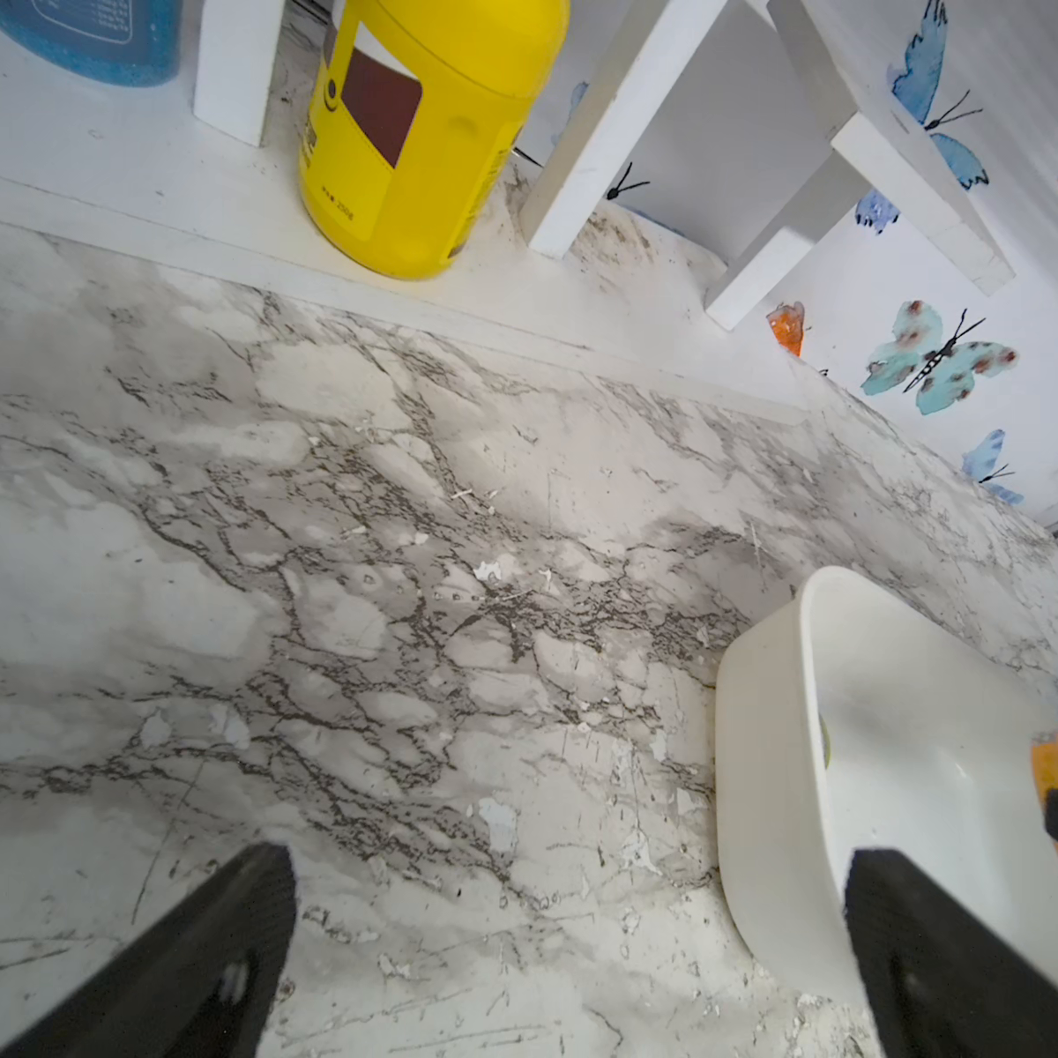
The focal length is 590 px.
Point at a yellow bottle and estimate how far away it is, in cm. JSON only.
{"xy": [434, 71], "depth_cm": 19.3}
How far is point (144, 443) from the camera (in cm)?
19.0
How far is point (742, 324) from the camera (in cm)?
44.5
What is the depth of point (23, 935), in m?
0.131
